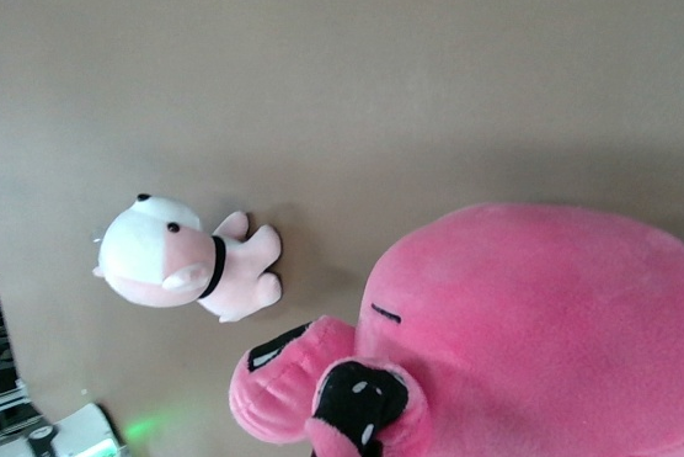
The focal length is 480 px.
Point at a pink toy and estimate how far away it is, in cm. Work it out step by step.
Pixel: (159, 260)
Edges: (104, 239), (276, 276)
Span in pixels = sqrt((276 - 104)**2 + (276 - 239)**2) = 176 px
Physical span ~ 17.7 cm
Distance = focal length * physical span / span in pixels = 480 * 17.7 / 176 = 48.3 cm
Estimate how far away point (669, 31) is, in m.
0.281
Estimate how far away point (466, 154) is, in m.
0.380
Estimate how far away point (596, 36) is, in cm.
30.5
